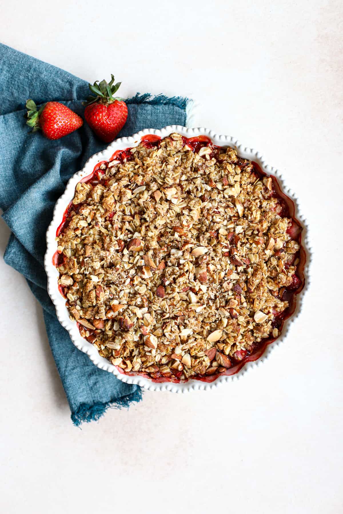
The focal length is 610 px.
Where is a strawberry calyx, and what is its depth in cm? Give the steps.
Position in the image: (103, 92)
Endpoints: (82, 102), (121, 83)
Span in the image = √((121 - 82)² + (102 - 83)²) = 43 px
Real span ≈ 4.5 cm
Depth = focal length · real span / span in the image = 610 · 4.5 / 43 = 63.8 cm
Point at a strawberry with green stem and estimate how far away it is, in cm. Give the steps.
Position in the image: (105, 110)
Endpoints: (103, 80), (108, 142)
Span in the image = √((108 - 103)² + (142 - 80)²) = 62 px
Real span ≈ 6.6 cm
Depth = focal length · real span / span in the image = 610 · 6.6 / 62 = 64.9 cm
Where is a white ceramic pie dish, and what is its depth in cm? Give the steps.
Position in the image: (54, 271)
Endpoints: (116, 375), (204, 129)
Span in the image = √((204 - 116)² + (375 - 129)²) = 261 px
Real span ≈ 26.4 cm
Depth = focal length · real span / span in the image = 610 · 26.4 / 261 = 61.7 cm
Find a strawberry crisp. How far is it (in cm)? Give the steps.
Position in the image: (178, 259)
Endpoints: (90, 177), (269, 341)
Span in the image = √((269 - 90)² + (341 - 177)²) = 243 px
Real span ≈ 24.5 cm
Depth = focal length · real span / span in the image = 610 · 24.5 / 243 = 61.5 cm
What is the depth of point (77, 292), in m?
0.61
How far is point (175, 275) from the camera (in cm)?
60.2
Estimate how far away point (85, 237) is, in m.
0.60
